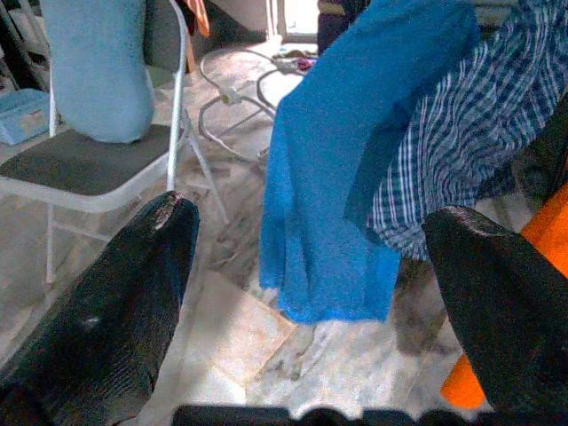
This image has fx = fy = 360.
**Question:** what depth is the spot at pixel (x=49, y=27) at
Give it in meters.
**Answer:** The depth is 0.893 meters.

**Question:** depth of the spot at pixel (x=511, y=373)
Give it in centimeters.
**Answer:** I'd estimate 6.9 centimeters.

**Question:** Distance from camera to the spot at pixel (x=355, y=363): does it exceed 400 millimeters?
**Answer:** Yes.

